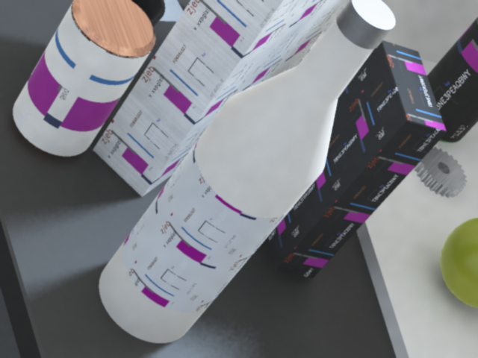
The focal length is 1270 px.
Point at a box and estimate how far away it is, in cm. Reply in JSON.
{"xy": [361, 157], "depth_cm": 94.0}
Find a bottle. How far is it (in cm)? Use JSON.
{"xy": [236, 184], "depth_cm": 79.4}
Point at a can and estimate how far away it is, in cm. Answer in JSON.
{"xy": [83, 74], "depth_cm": 91.2}
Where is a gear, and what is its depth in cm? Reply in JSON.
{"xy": [441, 173], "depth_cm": 117.6}
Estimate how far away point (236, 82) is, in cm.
94.5
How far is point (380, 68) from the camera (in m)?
0.944
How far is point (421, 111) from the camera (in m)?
0.916
